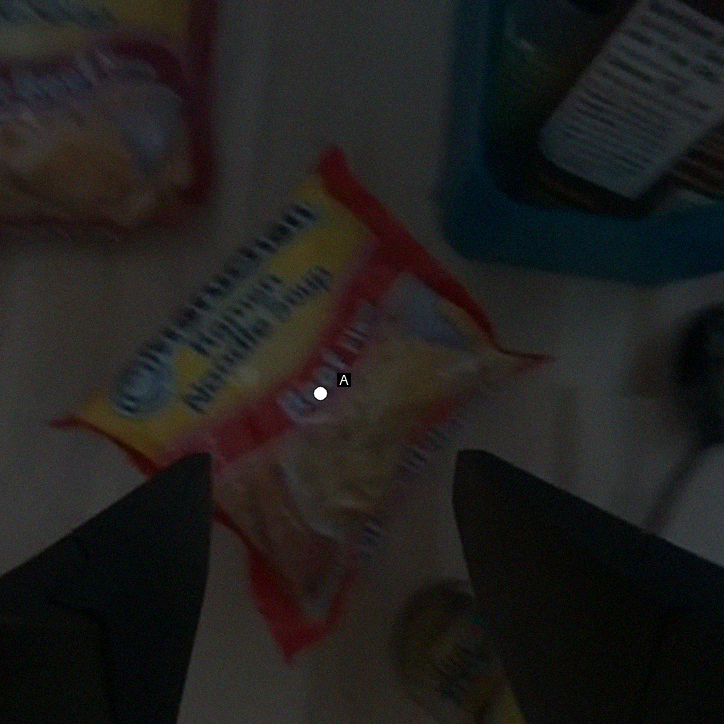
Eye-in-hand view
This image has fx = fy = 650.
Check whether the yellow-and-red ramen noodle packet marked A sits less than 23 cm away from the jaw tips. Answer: Yes
